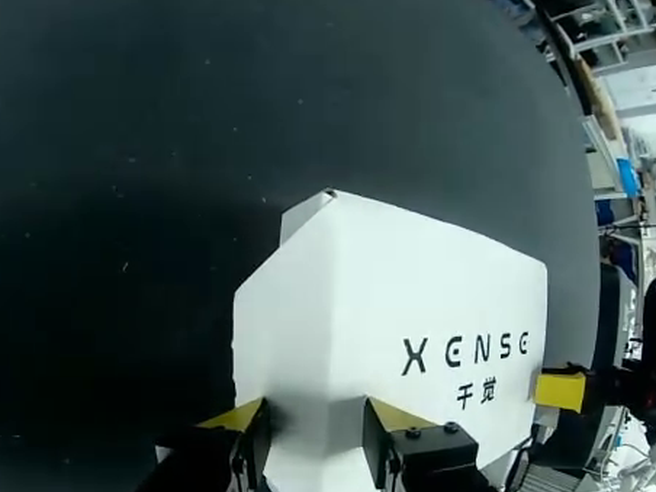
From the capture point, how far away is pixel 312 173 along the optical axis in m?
0.15

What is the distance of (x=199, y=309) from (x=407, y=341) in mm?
88

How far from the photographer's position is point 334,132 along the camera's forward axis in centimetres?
16.1

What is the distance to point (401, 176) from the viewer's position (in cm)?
18.0

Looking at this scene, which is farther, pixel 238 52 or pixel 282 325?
pixel 238 52

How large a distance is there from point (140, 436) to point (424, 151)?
229mm

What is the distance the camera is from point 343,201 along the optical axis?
111 mm

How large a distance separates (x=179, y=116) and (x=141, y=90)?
0.089 feet

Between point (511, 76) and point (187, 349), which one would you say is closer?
point (187, 349)

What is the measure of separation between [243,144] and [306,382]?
109 millimetres

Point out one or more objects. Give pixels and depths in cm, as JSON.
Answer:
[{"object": "box", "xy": [407, 301], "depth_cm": 12.0}]

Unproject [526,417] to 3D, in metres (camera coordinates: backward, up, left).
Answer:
(-0.173, -0.125, -0.158)

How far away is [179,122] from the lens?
12.3 cm

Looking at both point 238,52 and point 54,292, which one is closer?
point 54,292

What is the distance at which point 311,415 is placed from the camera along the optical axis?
98mm

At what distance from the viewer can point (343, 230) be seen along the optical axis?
0.11 meters

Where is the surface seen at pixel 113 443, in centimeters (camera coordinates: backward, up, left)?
(-8.9, -8.3, 9.6)

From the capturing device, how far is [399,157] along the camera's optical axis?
7.13 inches
